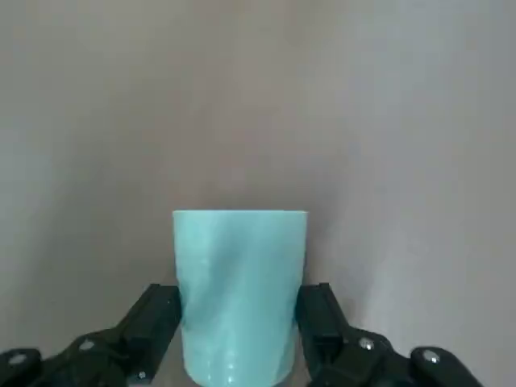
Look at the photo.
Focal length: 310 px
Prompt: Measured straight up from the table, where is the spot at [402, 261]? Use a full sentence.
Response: The spot at [402, 261] is 0.000 meters above the table.

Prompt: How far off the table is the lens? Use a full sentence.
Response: The camera is 0.205 meters above the table.

